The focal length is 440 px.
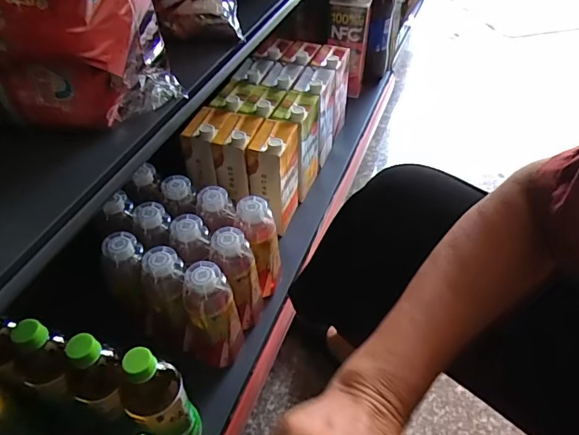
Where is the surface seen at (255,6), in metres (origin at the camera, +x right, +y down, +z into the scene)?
(-0.047, -0.292, 0.609)

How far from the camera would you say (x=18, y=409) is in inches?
22.55

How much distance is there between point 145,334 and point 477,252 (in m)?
0.551

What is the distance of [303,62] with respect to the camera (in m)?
0.961

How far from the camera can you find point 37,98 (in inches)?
13.89

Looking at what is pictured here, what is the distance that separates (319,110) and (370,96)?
17.07 inches

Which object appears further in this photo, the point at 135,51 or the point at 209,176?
the point at 209,176

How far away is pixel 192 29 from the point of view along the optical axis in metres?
0.488

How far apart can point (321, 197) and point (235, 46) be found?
560 millimetres

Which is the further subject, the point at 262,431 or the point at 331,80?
the point at 331,80

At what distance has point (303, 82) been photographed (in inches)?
35.69

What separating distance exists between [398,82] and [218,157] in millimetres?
1104

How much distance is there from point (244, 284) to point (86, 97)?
361mm

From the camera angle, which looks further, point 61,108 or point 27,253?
point 61,108

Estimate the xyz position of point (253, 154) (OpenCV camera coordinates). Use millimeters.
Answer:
(-62, -107, 751)

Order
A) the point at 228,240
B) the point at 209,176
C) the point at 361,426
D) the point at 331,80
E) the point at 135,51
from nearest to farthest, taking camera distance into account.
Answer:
the point at 361,426, the point at 135,51, the point at 228,240, the point at 209,176, the point at 331,80

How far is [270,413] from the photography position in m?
0.778

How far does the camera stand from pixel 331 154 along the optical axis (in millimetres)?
1065

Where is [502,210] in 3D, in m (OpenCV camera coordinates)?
(0.166, -0.005, 0.343)

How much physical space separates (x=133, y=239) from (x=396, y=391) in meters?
0.453

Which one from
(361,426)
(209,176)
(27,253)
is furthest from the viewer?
(209,176)

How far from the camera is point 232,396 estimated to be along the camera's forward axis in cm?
66.9

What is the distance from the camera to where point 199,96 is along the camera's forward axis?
42.5 centimetres
